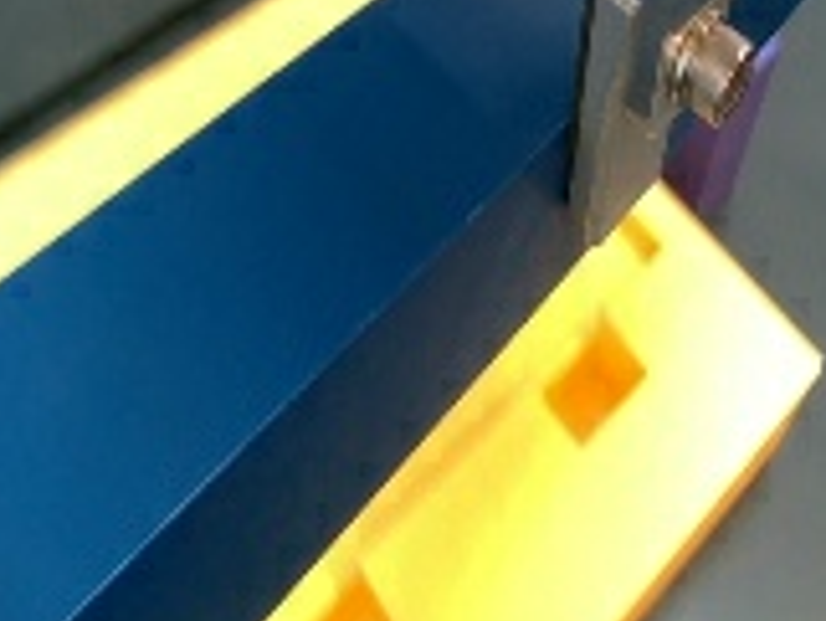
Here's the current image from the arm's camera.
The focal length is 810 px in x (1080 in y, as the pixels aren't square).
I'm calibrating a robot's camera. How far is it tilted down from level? Approx. 58°.
